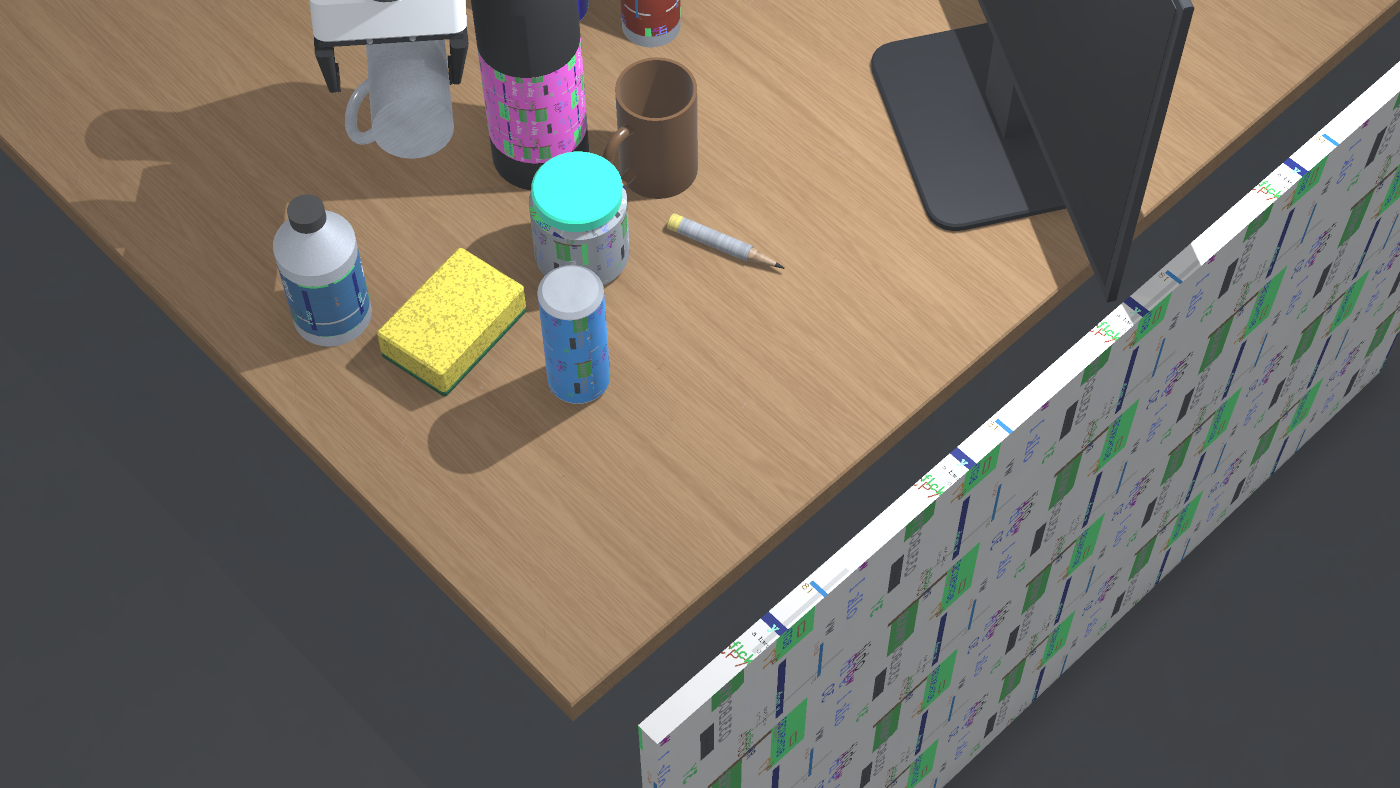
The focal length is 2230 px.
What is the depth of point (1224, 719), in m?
2.37
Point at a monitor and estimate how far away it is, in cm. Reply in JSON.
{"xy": [1070, 101], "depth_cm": 177.4}
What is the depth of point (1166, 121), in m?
2.04
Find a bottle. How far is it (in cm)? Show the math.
Position in the image: (322, 273)
Endpoints: (281, 279), (360, 260)
Size in the image = √((360 - 281)² + (279 - 260)²) = 81 px
Real size ≈ 6.7 cm
Distance = focal length × real size / size in the image = 2230 × 6.7 / 81 = 184.5 cm
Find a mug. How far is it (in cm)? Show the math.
Position in the image: (405, 99)
Endpoints: (394, 43), (401, 157)
Size in the image = √((401 - 394)² + (157 - 43)²) = 114 px
Real size ≈ 9.2 cm
Distance = focal length × real size / size in the image = 2230 × 9.2 / 114 = 180.0 cm
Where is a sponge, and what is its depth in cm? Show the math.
Position in the image: (452, 321)
Endpoints: (405, 371), (498, 271)
Size in the image = √((498 - 405)² + (371 - 271)²) = 137 px
Real size ≈ 11.8 cm
Distance = focal length × real size / size in the image = 2230 × 11.8 / 137 = 192.1 cm
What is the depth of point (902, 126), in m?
2.02
